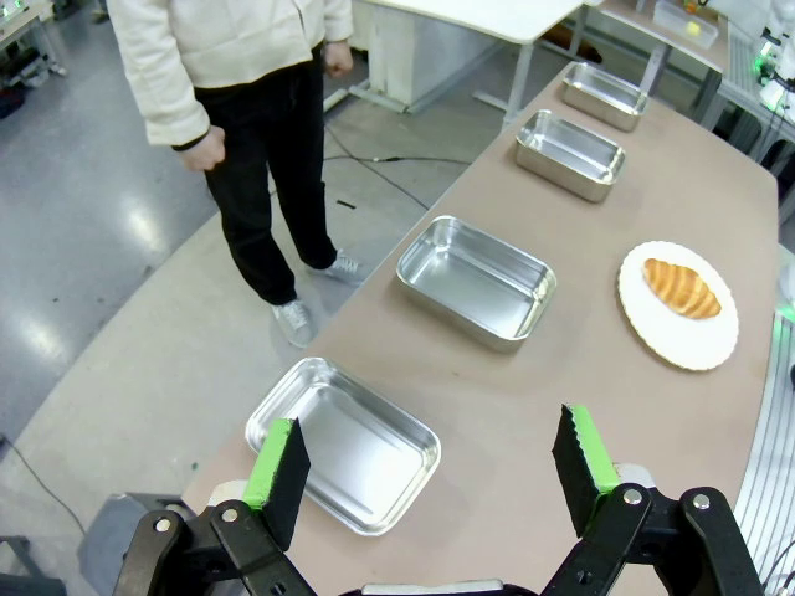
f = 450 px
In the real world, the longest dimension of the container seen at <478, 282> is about 19 centimeters.
